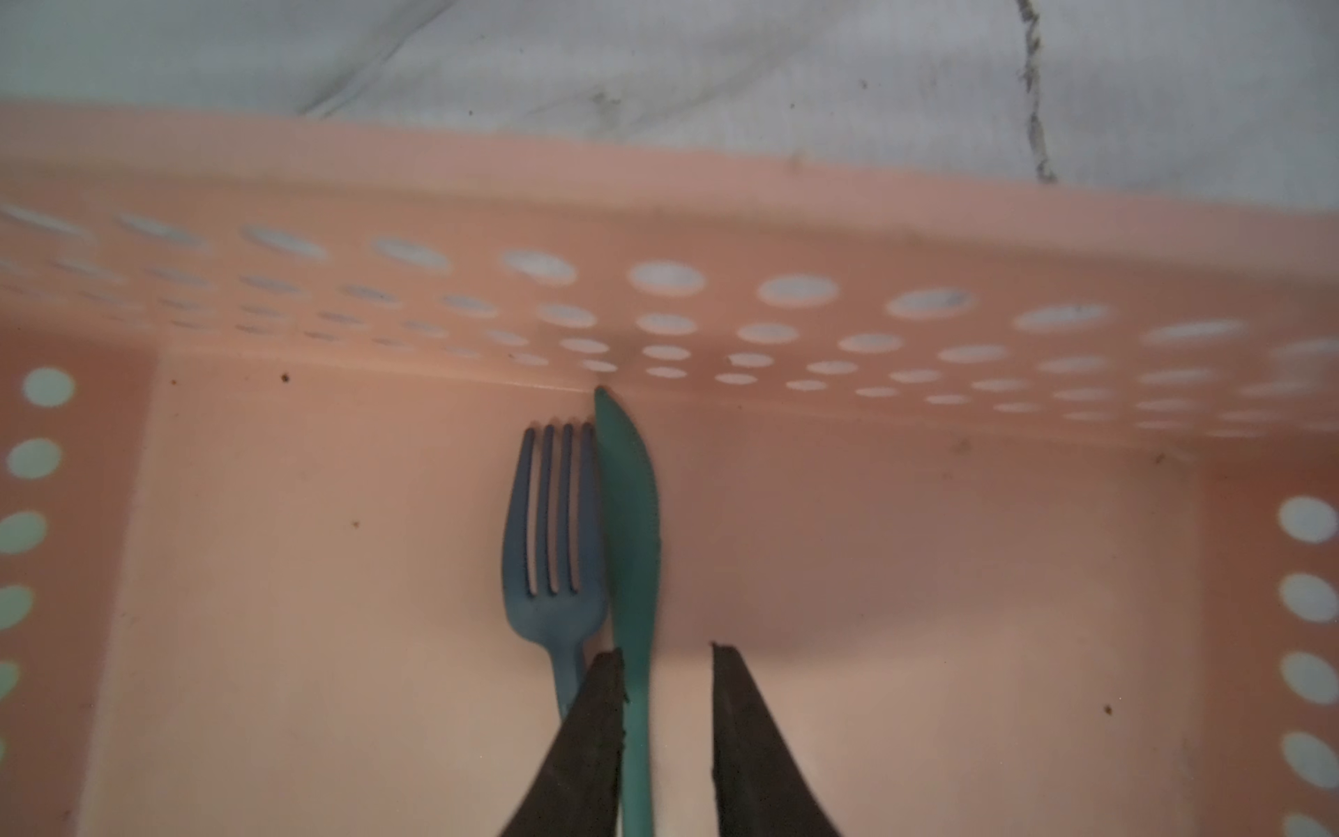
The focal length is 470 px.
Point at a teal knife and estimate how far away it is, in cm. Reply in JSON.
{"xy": [630, 503], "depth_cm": 10.7}
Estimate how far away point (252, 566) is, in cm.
11.4
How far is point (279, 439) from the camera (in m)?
0.116
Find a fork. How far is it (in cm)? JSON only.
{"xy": [555, 614], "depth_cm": 10.3}
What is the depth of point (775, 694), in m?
0.111
